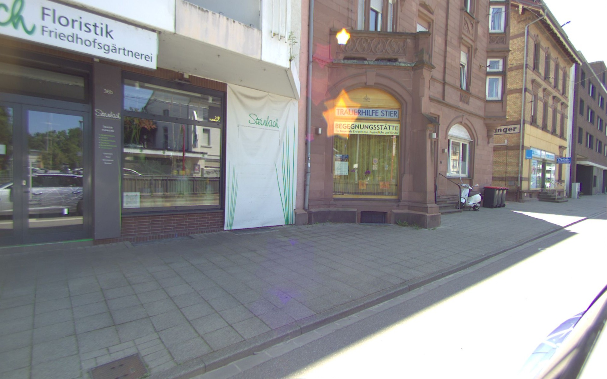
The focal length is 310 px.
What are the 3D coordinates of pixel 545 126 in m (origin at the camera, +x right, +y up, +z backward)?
(18.79, 4.37, -23.91)

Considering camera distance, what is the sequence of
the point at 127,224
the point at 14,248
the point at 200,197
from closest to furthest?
the point at 14,248, the point at 127,224, the point at 200,197

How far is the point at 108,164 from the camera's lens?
557 cm

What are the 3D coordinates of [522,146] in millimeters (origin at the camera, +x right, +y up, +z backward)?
(15218, 2575, -21417)

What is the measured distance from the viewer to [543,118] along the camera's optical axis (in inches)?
929

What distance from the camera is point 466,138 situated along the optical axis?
1556cm

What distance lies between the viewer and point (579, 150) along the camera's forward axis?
31951 mm

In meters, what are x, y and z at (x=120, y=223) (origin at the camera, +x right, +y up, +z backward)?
(-3.25, -0.65, -5.72)

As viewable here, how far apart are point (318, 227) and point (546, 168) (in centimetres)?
2924

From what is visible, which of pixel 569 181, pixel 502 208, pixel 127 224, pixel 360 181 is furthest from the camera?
pixel 569 181

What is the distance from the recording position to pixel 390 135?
1006 centimetres

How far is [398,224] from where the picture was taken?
9.09 meters

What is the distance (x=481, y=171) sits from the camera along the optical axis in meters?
16.3

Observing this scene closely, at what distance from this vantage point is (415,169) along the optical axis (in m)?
9.28

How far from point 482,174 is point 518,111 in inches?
342

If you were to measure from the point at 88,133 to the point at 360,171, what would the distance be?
725cm

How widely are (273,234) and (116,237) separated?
306cm

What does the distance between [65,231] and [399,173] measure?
841cm

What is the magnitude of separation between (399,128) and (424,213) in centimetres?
260

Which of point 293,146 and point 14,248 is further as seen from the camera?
point 293,146

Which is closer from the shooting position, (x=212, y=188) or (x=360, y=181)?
(x=212, y=188)

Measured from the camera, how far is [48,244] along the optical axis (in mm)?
5127

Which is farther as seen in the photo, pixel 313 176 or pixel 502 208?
pixel 502 208
